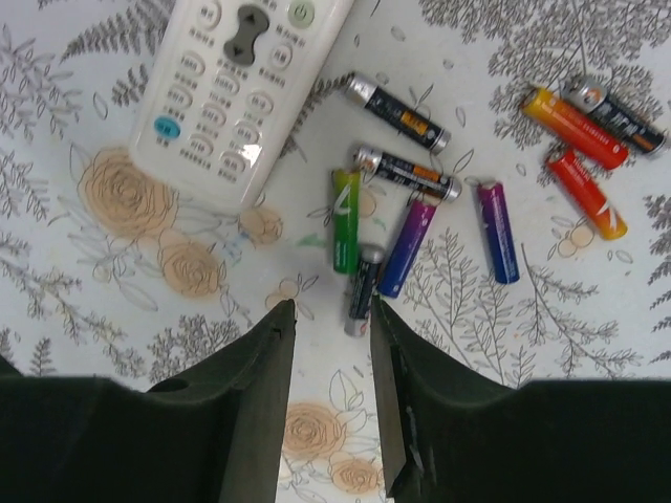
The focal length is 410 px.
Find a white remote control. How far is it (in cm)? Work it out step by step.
Pixel: (238, 63)
Endpoints: (162, 44), (299, 111)
Size in pixels = sqrt((299 - 162)**2 + (111 - 44)**2) = 153 px
Physical size ~ 4.9 cm
Distance from the camera = focal length * physical size / size in pixels = 410 * 4.9 / 153 = 13.1 cm
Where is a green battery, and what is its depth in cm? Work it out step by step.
Pixel: (346, 180)
Endpoints: (346, 170), (346, 274)
Size in pixels = 274 - 170 = 104 px
Physical size ~ 4.3 cm
Distance from the camera = focal length * physical size / size in pixels = 410 * 4.3 / 104 = 17.0 cm
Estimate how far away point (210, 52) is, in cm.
13.2
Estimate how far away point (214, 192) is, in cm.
14.8
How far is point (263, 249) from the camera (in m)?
0.180
